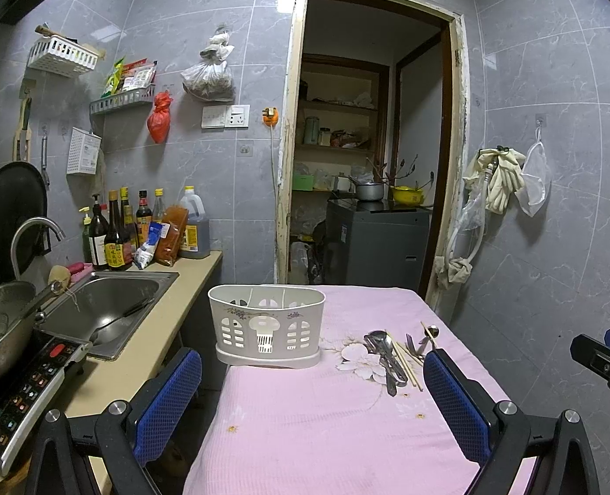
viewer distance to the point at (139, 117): 81.1 centimetres.
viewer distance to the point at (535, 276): 66.6 centimetres.
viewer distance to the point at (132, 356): 39.1 centimetres.
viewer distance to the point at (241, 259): 101.4 centimetres.
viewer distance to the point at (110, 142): 81.8 centimetres.
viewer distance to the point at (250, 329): 40.0 centimetres.
